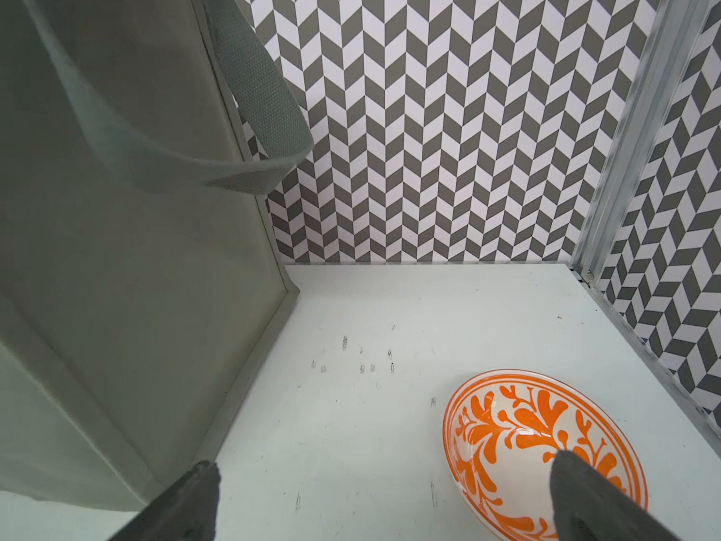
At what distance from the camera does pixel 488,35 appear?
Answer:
0.382 m
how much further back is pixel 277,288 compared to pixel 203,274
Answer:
0.136 m
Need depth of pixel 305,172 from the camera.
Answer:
0.468 m
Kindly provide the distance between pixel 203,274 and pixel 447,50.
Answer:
0.355 m
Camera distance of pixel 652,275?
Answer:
0.404 m
